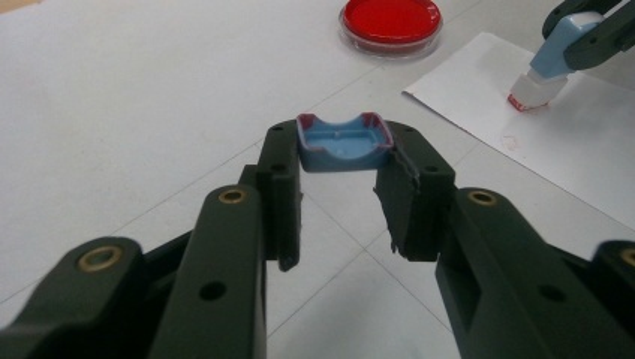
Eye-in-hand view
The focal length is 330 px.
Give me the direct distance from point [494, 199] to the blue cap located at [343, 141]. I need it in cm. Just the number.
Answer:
4
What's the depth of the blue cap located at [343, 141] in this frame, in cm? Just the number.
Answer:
9
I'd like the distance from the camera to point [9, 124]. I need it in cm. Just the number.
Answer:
21
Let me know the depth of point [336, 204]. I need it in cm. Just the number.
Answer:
17
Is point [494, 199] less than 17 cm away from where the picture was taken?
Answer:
Yep
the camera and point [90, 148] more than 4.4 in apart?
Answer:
Yep
